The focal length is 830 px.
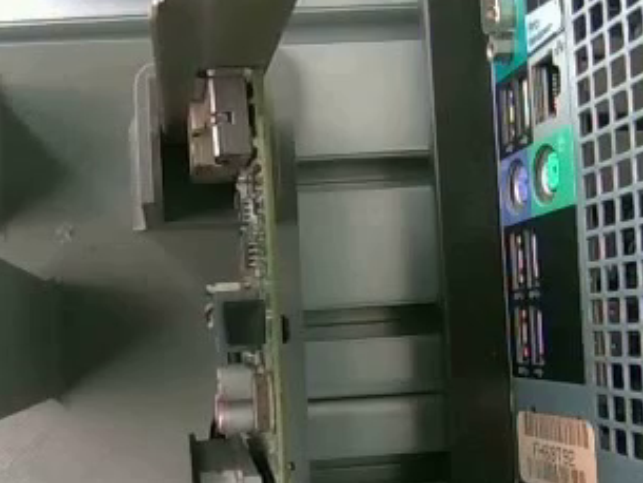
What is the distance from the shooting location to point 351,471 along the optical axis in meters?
0.218

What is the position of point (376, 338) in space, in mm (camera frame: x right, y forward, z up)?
(14, 223, -26)

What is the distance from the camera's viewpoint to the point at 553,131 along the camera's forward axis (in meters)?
0.188

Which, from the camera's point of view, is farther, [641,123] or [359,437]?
[359,437]

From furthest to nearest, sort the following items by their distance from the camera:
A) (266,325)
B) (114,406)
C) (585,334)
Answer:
(114,406) > (585,334) > (266,325)

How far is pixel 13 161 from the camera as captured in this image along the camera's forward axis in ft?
0.689

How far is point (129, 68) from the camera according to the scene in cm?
21.9

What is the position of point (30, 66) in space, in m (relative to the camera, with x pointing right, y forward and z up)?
(-0.076, 0.215, 0.046)

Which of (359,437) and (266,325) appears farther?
(359,437)

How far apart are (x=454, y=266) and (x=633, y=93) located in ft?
0.219

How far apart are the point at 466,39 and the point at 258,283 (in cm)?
10.3

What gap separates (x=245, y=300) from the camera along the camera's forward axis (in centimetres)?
14.3

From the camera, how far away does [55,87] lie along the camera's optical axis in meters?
0.215

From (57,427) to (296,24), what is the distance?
0.123 meters

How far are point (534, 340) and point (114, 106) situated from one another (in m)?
0.120

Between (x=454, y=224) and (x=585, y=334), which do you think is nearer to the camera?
(x=585, y=334)

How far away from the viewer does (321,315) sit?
222 millimetres

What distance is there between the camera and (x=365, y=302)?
0.735 feet

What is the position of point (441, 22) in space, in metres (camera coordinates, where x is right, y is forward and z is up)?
(0.029, 0.218, 0.054)

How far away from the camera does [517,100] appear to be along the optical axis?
0.203 m

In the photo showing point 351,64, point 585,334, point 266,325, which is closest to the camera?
point 266,325

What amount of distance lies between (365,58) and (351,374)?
8.5 centimetres

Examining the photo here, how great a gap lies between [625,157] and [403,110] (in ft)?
0.263
